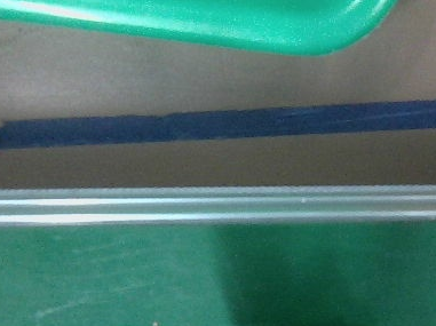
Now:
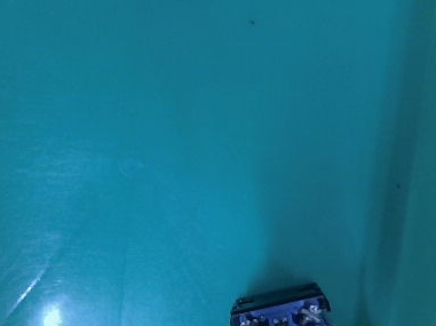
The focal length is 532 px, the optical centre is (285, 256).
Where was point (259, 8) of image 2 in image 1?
out of view
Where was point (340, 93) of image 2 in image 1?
out of view
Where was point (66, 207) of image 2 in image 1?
out of view
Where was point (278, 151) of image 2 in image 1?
out of view
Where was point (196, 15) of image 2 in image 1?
out of view
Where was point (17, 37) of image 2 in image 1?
out of view
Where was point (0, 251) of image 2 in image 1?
out of view
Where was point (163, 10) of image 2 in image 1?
out of view
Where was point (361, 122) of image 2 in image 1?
out of view
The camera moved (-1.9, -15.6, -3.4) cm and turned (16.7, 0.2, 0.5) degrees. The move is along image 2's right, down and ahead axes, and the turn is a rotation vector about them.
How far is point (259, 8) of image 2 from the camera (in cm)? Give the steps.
Same point in image 1: out of view, so can't triangulate
Depth ≈ 19.4 cm
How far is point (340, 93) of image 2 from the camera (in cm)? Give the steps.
Same point in image 1: out of view, so can't triangulate
Depth ≈ 19.8 cm
